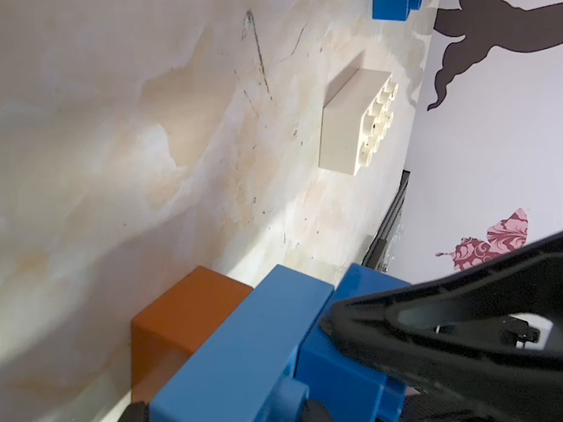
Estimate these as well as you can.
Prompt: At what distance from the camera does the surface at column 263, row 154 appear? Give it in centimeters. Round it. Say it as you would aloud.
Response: Fifteen centimetres.

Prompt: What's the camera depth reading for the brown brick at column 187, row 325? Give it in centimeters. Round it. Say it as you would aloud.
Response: Ten centimetres.

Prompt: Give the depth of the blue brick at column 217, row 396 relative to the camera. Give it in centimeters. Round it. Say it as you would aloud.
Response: Eight centimetres.

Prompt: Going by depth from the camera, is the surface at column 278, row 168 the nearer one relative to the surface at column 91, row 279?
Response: No.

